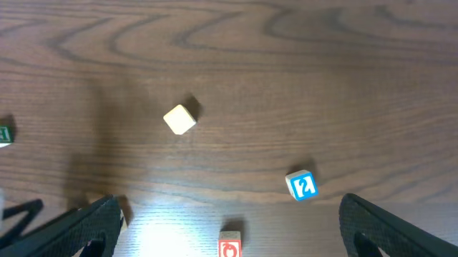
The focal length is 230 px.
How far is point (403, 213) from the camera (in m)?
0.320
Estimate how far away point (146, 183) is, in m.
0.339
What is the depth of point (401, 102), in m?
0.331
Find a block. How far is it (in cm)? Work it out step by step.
Pixel: (301, 184)
Edges: (297, 172), (306, 197)
Apparent span = √((306 − 297)² + (197 − 172)²) = 27 px
True span ≈ 3.4 cm
Depth = focal length × true span ÷ apparent span = 230 × 3.4 ÷ 27 = 29.0 cm
